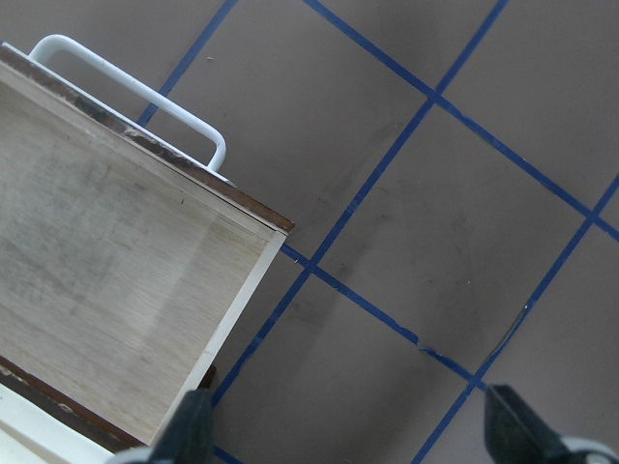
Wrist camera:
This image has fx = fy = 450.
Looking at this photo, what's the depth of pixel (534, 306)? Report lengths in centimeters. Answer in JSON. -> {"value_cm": 52.4}
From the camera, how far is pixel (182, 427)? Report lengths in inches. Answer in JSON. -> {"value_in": 4.7}
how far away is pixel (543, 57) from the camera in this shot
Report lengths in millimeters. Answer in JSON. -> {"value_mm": 507}
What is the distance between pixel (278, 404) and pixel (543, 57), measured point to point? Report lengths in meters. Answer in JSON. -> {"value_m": 0.497}
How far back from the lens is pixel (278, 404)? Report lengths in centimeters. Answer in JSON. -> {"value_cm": 51.5}
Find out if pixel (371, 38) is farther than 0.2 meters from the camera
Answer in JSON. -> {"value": true}
